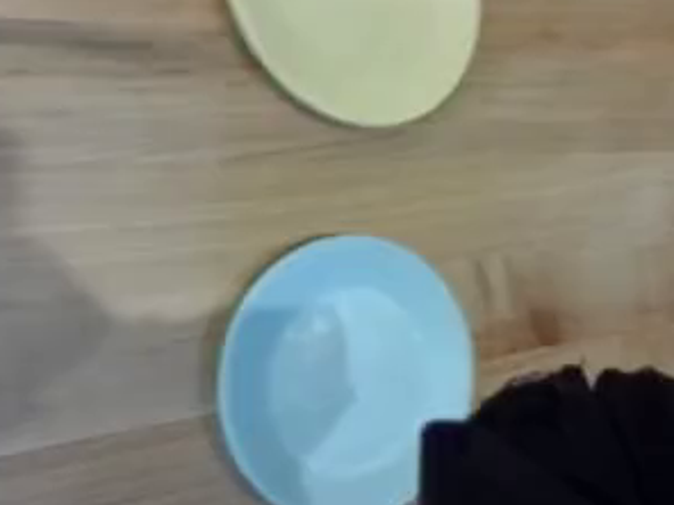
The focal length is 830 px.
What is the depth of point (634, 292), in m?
0.428
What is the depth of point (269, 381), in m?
0.312
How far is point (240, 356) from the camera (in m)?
0.305
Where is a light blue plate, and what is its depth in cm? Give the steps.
Position in the image: (340, 374)
Opposite edges: (265, 500), (415, 253)
Span in pixels = sqrt((415 - 265)^2 + (500 - 253)^2) = 289 px
Real span: about 11.4 cm
Distance from the camera = focal length * real span / span in pixels = 830 * 11.4 / 289 = 32.7 cm
